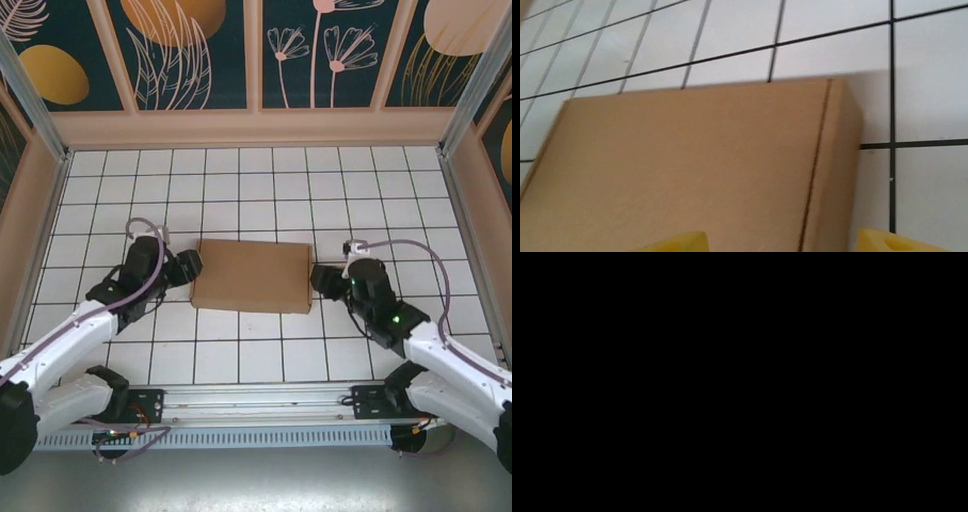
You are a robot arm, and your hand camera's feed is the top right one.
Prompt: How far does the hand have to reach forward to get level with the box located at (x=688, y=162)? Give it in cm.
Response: 11.5 centimeters

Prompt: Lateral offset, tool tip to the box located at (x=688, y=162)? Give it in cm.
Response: 5.7 centimeters to the left

